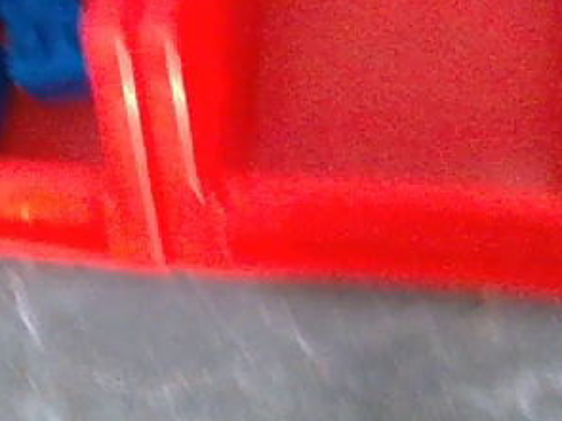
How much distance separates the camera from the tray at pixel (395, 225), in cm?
Approximately 17.3 cm
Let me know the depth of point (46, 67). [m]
Approximately 0.214 m
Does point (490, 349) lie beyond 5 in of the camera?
Yes
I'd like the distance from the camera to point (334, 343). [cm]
Approximately 20.9 cm
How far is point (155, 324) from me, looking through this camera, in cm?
Approximately 21.6 cm
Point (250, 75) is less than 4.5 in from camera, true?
No
